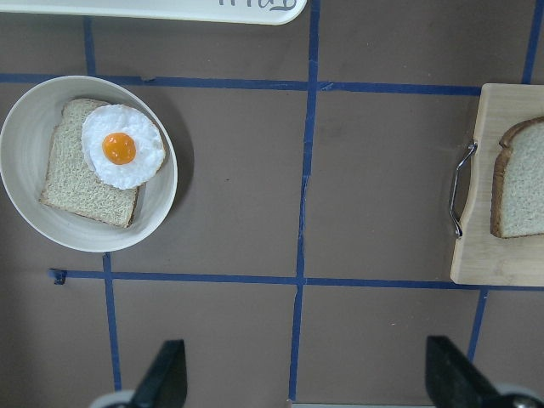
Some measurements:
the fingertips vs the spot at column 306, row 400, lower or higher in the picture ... Higher.
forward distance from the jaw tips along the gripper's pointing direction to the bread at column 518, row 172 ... 0.284 m.
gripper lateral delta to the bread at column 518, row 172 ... Right by 0.257 m.
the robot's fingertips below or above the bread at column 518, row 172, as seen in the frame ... Below.
